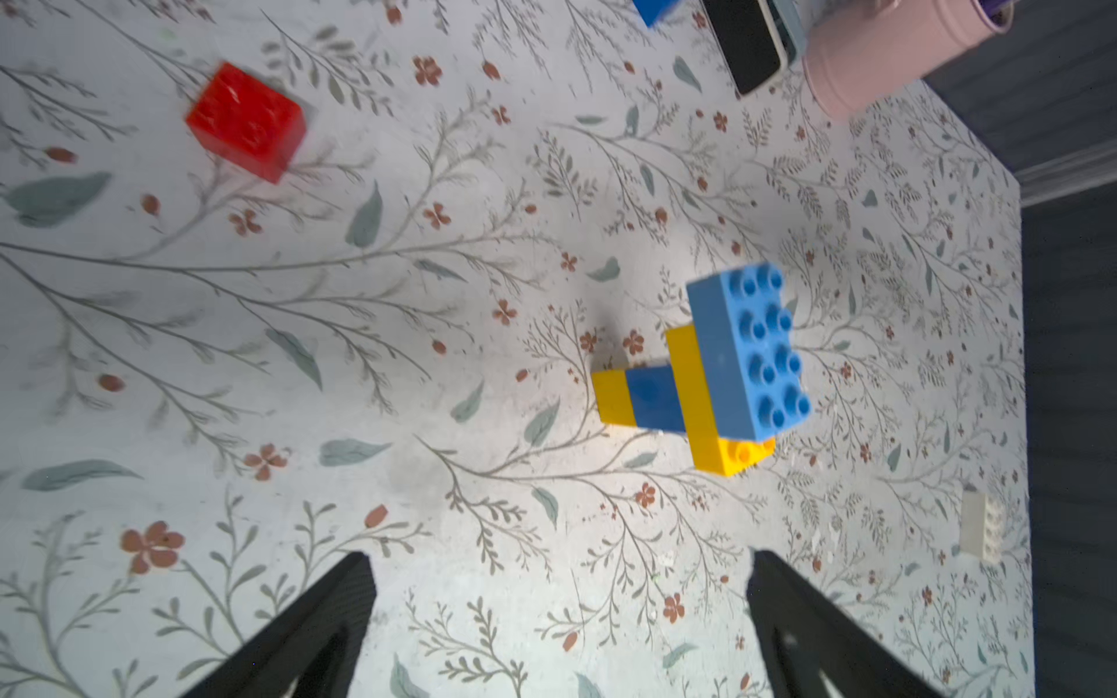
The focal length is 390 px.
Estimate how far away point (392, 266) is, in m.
0.207
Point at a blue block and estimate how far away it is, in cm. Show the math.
Pixel: (742, 321)
Edges: (703, 365), (790, 346)
Size in the image = sqrt((790 - 703)^2 + (365 - 346)^2) = 89 px
Actual size: about 3.5 cm
Distance = focal length * actual size / size in the image = 390 * 3.5 / 89 = 15.3 cm
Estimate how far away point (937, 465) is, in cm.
42.5
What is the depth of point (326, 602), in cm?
7.7
